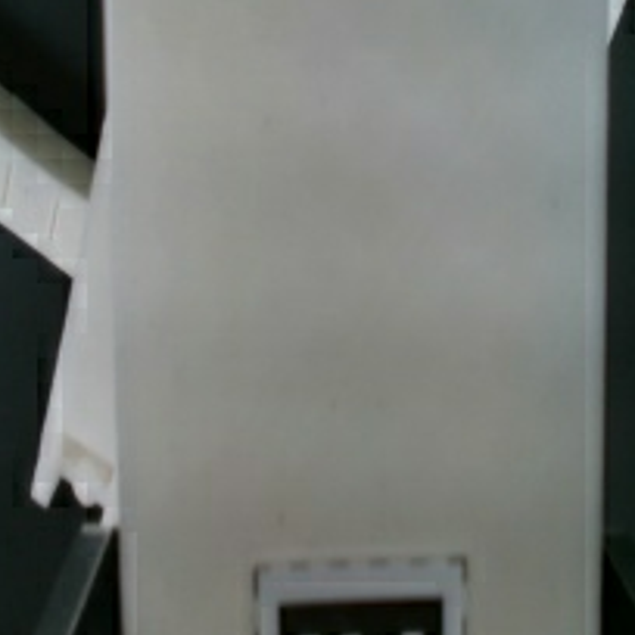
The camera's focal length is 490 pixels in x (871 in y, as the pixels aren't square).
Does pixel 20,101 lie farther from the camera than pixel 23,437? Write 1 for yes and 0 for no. 0
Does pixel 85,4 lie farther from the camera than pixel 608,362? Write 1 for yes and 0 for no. 0
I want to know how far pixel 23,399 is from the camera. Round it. 25 cm
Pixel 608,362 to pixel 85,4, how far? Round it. 28 cm
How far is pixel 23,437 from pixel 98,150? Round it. 10 cm
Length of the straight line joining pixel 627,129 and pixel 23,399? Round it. 31 cm
